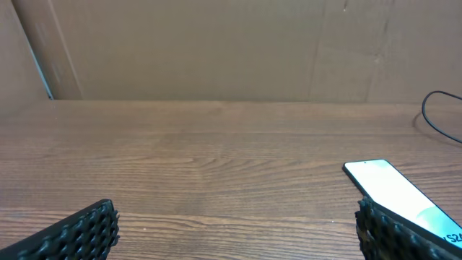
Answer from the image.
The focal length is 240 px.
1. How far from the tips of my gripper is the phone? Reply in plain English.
Around 13.0 in, I'd say.
